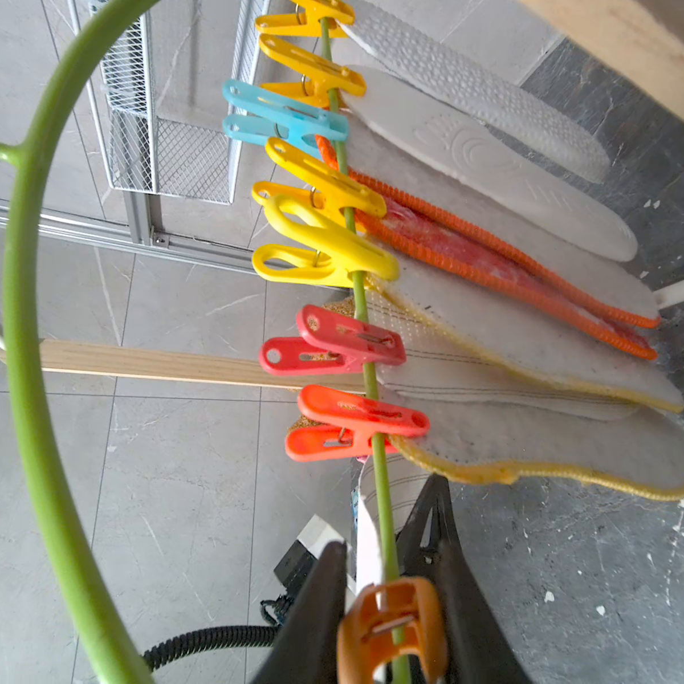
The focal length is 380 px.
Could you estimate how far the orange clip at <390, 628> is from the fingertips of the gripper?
0.016 m.
